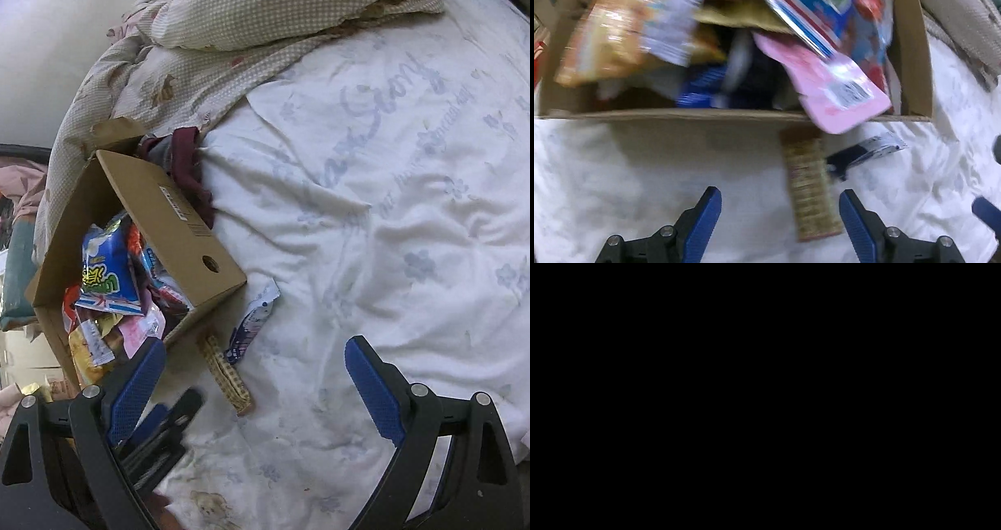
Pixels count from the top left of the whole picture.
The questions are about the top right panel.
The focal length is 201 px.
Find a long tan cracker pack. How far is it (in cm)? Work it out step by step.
Position in the image: (809, 188)
Opposite edges: (787, 186), (828, 177)
Size in pixels = √((828 - 787)² + (186 - 177)²) = 42 px
Actual size ≈ 3.5 cm
Depth = focal length × actual size / size in pixels = 201 × 3.5 / 42 = 16.8 cm
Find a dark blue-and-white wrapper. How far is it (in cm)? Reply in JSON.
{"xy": [866, 152], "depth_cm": 16.3}
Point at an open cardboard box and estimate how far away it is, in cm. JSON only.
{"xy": [912, 28], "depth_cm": 11.5}
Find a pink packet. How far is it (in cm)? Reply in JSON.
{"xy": [830, 84], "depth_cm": 10.3}
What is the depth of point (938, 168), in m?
0.177
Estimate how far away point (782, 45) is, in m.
0.107
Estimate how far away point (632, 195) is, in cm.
13.5
